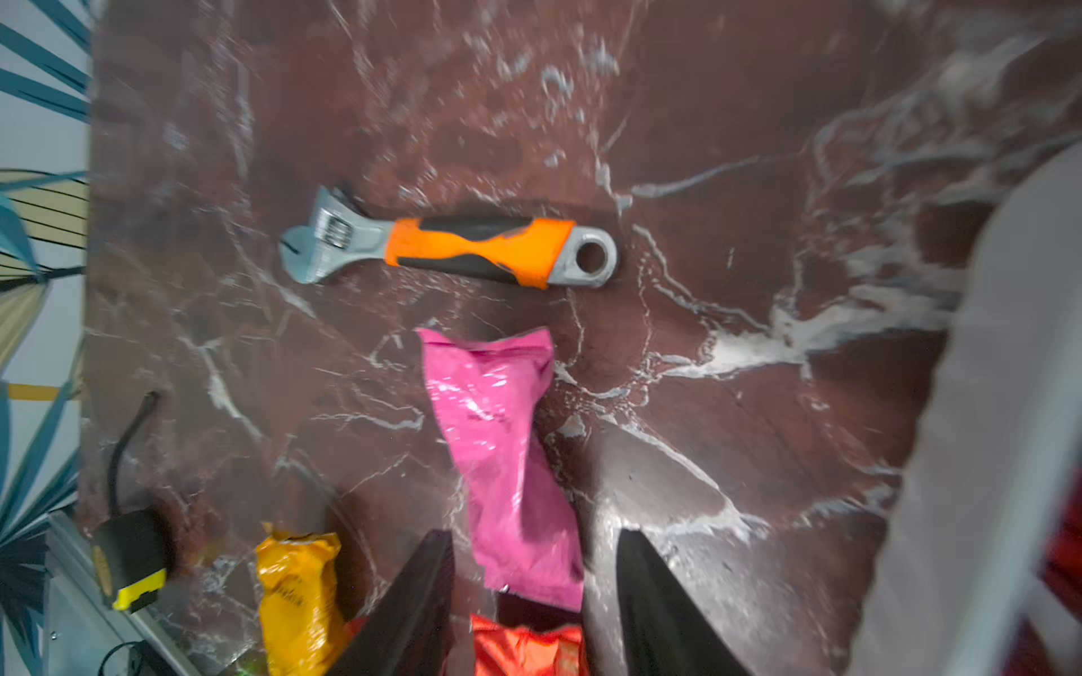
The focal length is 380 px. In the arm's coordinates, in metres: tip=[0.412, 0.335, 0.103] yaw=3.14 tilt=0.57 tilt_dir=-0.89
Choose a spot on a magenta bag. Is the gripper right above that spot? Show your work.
Magenta bag: at (504, 444)
Where the gripper would land: (603, 448)
Offset right in the image ≈ -0.029 m
Offset up in the image ≈ 0.011 m
Image right, in the arm's axes = (cos(yaw), sin(yaw)) = (cos(3.14), sin(3.14)) = (-1.000, 0.002)
Image up, in the arm's axes = (-sin(yaw), cos(yaw)) = (-0.002, -1.000)
Move = offset right * image right + offset up * image up = -0.029 * (-1.000, 0.002) + 0.011 * (-0.002, -1.000) = (0.029, -0.011) m
Goal = tip + move = (0.412, 0.335) + (0.029, -0.011) = (0.441, 0.324) m
Length of the move = sqrt(0.029^2 + (-0.011)^2) = 0.031 m
Lined up (within 0.02 m)? 0.031 >= 0.02, so no
